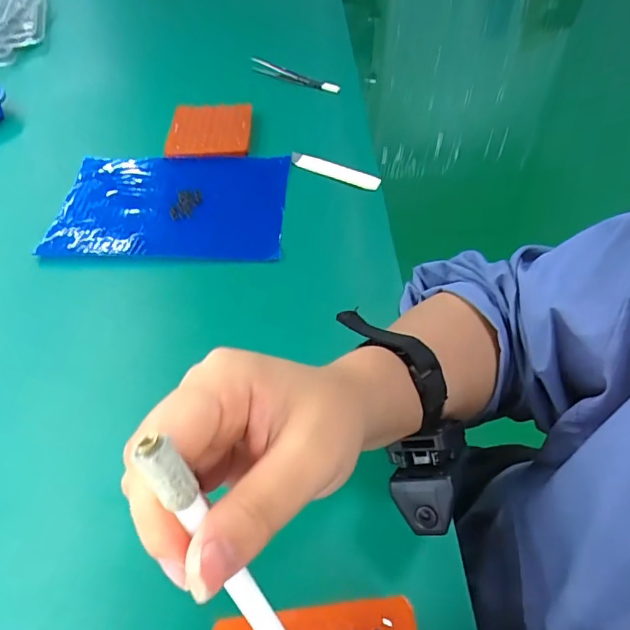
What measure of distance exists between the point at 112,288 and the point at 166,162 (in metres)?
0.17

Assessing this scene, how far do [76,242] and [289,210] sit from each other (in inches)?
7.90

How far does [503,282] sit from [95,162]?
435 millimetres

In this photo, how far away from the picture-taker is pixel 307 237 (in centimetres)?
43.7

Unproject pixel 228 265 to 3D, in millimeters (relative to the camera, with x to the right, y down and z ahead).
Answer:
(-76, -44, 409)

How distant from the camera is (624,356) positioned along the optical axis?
0.23 metres

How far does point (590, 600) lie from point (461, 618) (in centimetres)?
6.6

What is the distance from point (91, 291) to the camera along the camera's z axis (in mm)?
400

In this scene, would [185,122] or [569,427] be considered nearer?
[569,427]

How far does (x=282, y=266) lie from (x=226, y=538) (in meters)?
0.30

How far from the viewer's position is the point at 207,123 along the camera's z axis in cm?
50.5

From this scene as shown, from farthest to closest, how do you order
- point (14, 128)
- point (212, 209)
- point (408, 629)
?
point (14, 128), point (212, 209), point (408, 629)

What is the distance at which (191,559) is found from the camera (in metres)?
0.12

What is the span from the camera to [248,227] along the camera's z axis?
1.467 feet

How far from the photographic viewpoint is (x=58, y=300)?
39.2 centimetres

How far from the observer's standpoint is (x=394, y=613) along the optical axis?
0.19 metres

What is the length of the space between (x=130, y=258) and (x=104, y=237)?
4.5cm

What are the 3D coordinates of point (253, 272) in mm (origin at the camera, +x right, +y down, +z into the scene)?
(-55, -38, 413)

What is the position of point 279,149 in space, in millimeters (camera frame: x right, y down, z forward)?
(-64, -295, 824)

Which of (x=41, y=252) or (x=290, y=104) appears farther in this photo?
(x=290, y=104)

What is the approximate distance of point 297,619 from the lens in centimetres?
19.4

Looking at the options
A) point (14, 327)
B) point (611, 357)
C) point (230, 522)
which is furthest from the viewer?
point (14, 327)
